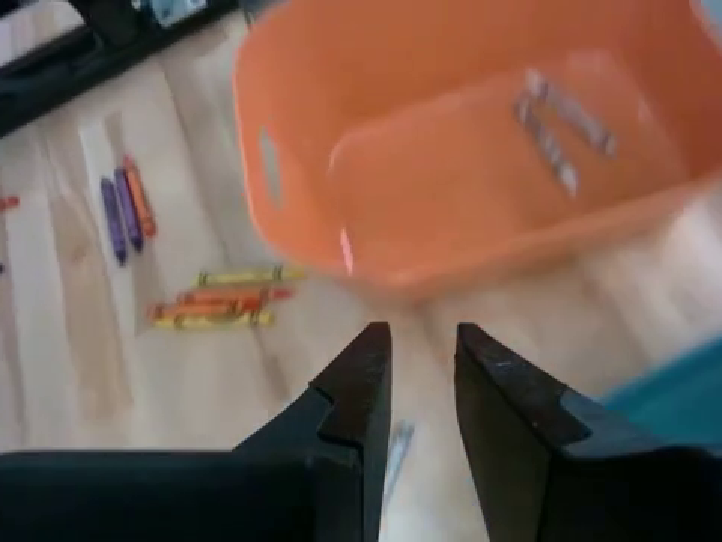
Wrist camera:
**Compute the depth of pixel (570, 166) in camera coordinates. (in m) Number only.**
0.333

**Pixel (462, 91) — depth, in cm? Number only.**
37.4

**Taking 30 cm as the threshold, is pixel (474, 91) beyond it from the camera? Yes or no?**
Yes

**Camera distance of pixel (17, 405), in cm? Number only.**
38.4

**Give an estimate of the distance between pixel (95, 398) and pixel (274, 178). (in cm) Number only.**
22.3

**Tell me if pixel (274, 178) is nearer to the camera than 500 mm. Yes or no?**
Yes

